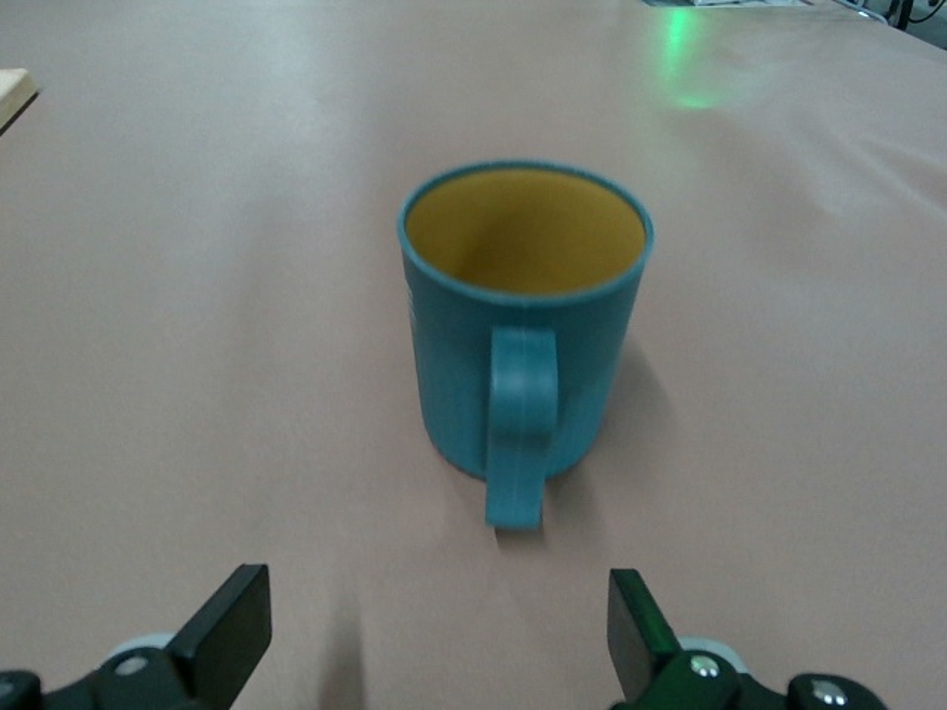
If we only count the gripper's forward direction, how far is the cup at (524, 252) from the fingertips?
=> 2.9 inches.
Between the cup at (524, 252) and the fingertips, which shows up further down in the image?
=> The fingertips.
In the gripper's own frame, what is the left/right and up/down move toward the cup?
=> 1.1 inches right / 3.9 inches up.
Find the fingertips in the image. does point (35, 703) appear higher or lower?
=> Lower.
